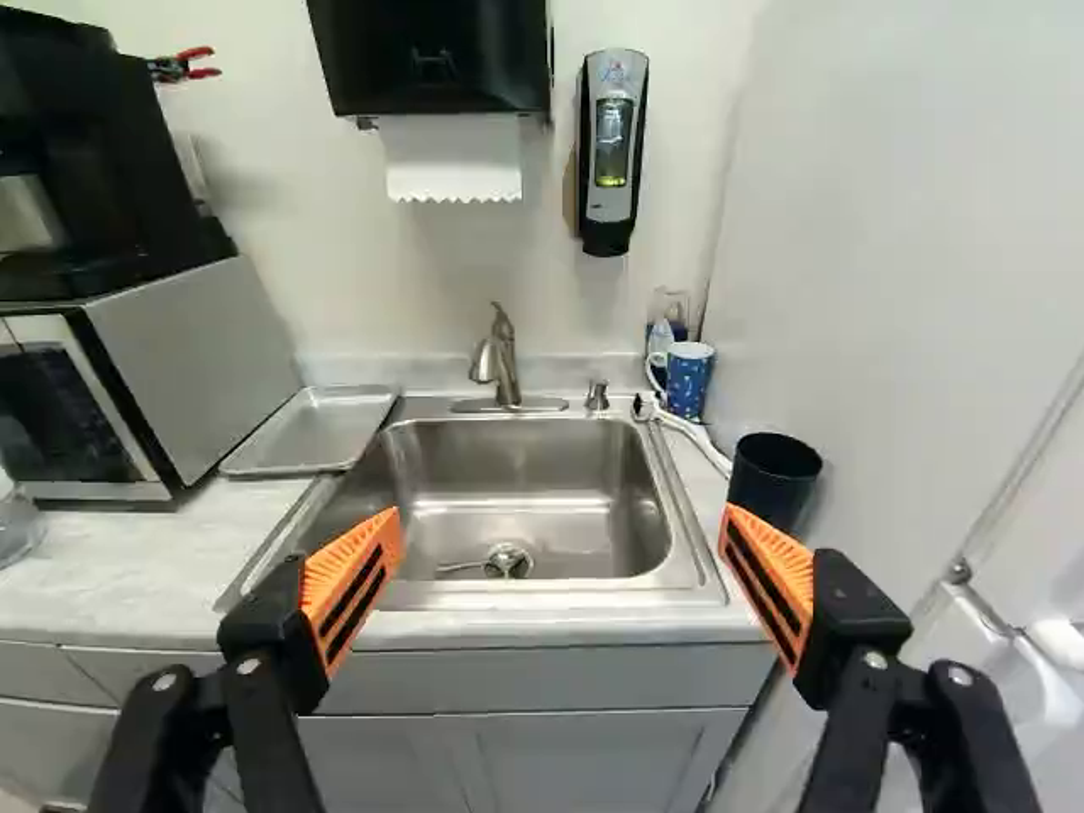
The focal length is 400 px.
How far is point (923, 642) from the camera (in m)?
0.32
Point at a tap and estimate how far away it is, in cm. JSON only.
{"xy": [495, 354], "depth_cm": 64.4}
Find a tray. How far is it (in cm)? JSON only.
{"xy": [322, 431], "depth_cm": 79.0}
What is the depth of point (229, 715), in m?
0.09
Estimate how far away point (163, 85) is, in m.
0.64
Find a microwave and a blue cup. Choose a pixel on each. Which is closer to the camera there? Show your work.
Microwave: pixel (129, 388), depth ≈ 52.6 cm
Blue cup: pixel (690, 359), depth ≈ 74.0 cm
Comparison: 52.6 < 74.0
Answer: microwave
